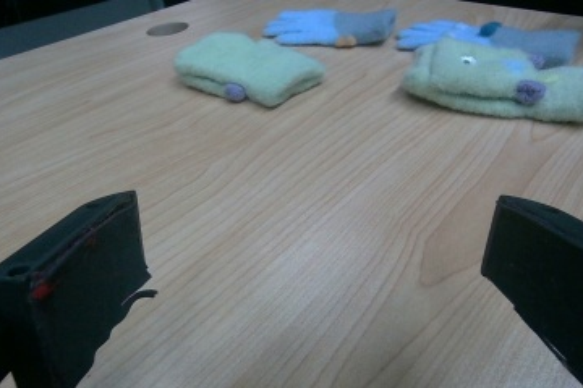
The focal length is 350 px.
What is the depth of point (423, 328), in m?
0.13
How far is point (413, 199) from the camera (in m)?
0.17
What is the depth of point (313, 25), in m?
0.35
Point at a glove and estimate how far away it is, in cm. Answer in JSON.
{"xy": [324, 28], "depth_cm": 34.2}
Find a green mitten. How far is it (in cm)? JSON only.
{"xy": [238, 68], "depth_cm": 26.4}
